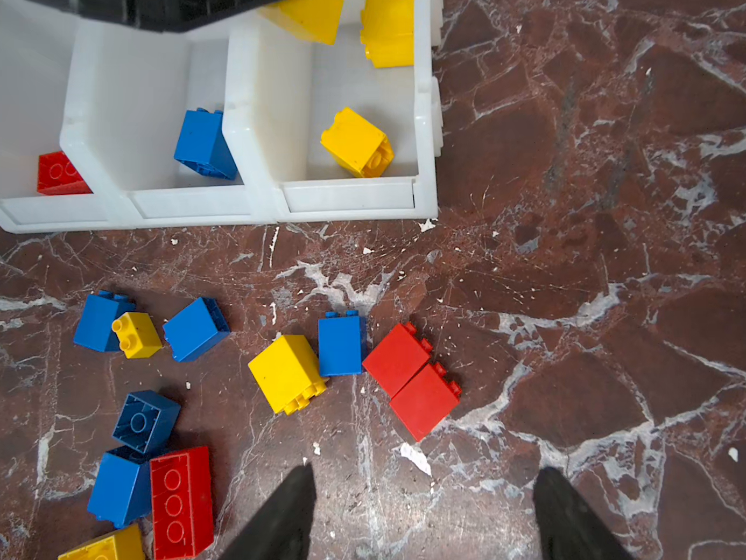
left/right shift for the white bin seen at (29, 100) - left 34.0 cm
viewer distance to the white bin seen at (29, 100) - 31.1 cm
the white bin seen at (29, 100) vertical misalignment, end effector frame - up 7.2 cm
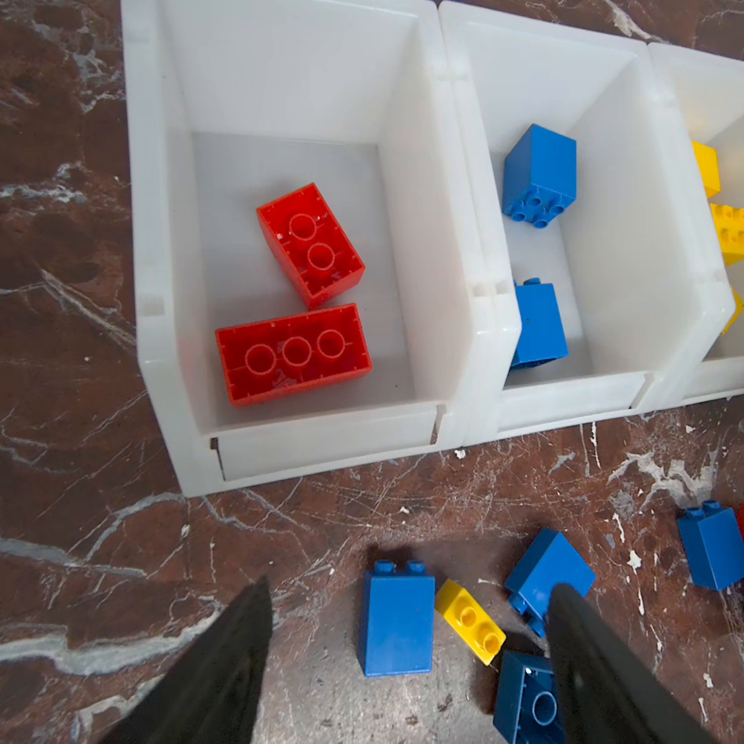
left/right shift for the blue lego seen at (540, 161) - right 7.8 cm
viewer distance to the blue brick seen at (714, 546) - 25.2 cm
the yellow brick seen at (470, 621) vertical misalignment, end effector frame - down 9.7 cm
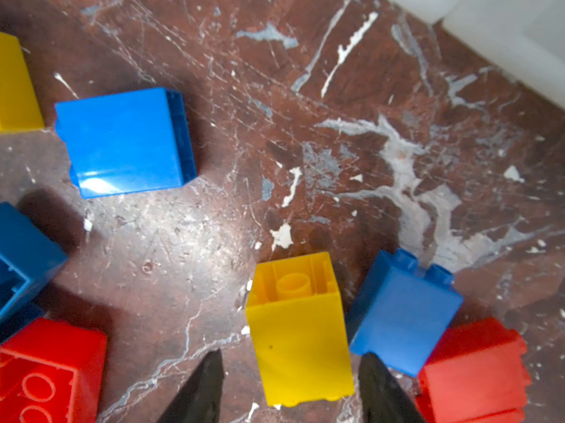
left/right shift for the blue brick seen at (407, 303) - right 4.5 cm
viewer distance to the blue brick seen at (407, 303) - 11.1 cm
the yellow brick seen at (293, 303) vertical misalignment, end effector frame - up 1.7 cm
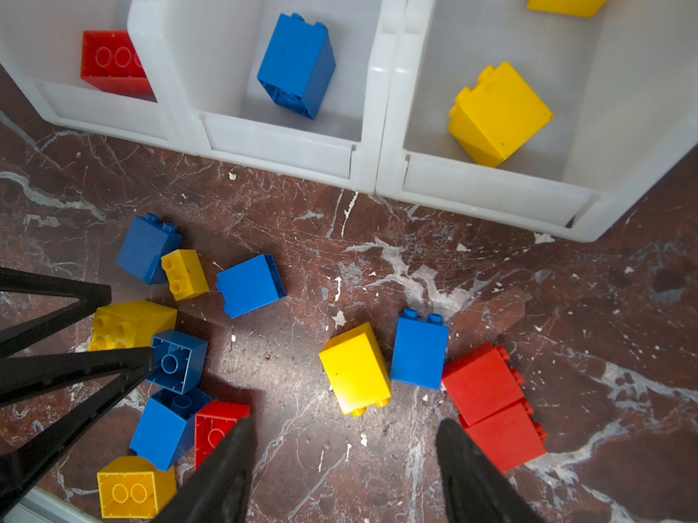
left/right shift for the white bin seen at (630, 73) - right 13.7 cm
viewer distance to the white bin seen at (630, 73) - 14.2 cm
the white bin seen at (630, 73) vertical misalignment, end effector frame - up 10.1 cm
